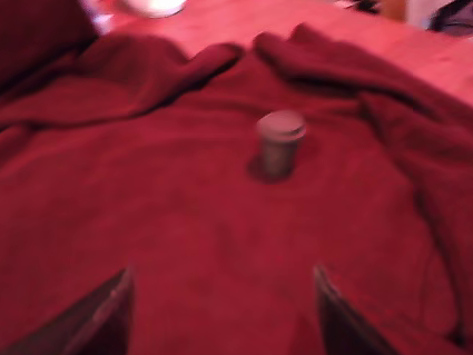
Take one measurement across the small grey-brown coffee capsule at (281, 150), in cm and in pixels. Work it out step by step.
Actual size ~ 5.2 cm
Edges: (281, 110), (281, 178)
Size in the image = 178 - 110 = 68 px
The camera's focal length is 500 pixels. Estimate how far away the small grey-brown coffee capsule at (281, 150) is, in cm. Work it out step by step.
Distance = focal length * actual size / size in the image = 500 * 5.2 / 68 = 38.2 cm
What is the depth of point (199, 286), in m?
0.296
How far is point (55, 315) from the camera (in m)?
0.279
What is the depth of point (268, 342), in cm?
26.8
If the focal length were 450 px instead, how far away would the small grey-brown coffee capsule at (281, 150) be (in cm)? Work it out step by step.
Distance = focal length * actual size / size in the image = 450 * 5.2 / 68 = 34.4 cm
